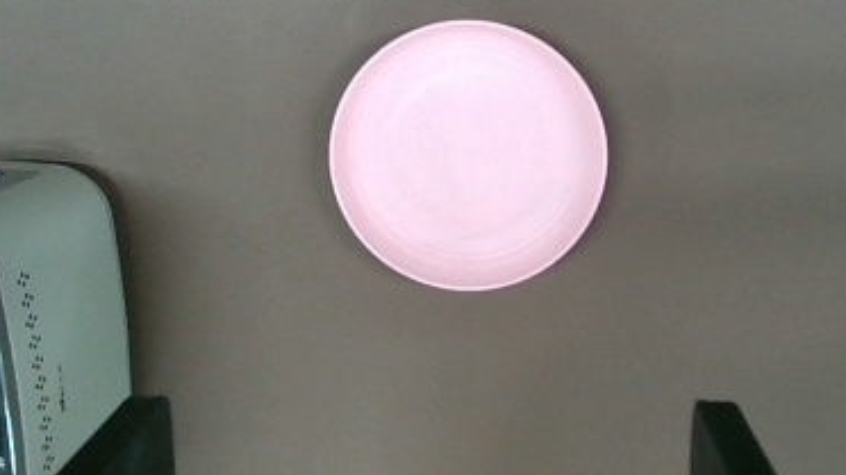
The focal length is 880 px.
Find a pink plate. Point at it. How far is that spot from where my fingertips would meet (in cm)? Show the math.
Where the fingertips would meet: pixel (431, 454), depth ≈ 16.4 cm
Pink plate: pixel (467, 146), depth ≈ 65.6 cm
Ahead = object depth - fingertip depth = 65.6 - 16.4 = 49.2 cm
Right of the fingertips ≈ -0.4 cm
Down from the fingertips ≈ -4.3 cm
Distance = √(ahead² + right² + down²) = √(49.2² + (-0.4)² + (-4.3)²) = 49.4 cm
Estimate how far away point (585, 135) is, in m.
0.640
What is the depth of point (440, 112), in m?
0.651
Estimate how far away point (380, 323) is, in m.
0.682
